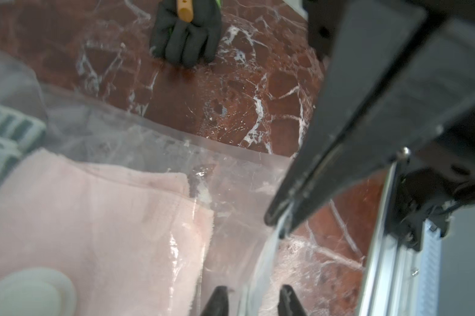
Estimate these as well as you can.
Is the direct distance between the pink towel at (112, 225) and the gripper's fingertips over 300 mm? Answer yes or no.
no
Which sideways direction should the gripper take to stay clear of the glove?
right
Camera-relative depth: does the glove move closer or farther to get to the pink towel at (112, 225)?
closer
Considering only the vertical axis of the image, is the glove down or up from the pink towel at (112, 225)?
up
